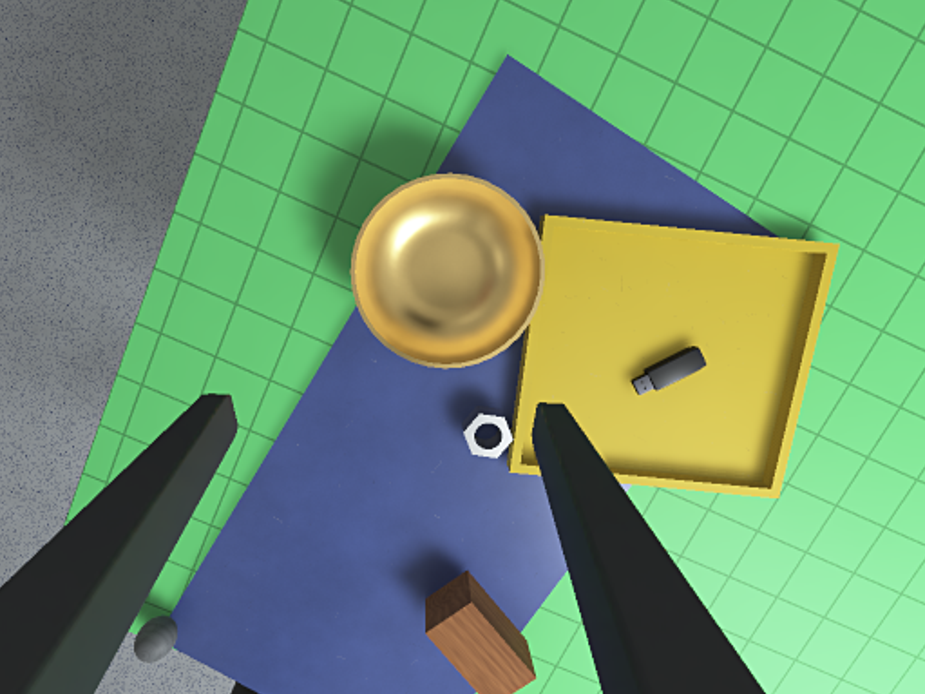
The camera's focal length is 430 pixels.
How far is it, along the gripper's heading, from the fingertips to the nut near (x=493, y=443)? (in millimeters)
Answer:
155 millimeters
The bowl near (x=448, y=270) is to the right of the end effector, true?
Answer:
yes
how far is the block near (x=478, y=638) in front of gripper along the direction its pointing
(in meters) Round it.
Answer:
0.08 meters
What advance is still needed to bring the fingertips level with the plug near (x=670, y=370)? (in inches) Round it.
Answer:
7 inches
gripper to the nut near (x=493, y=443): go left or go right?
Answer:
right
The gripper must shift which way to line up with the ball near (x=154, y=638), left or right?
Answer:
left
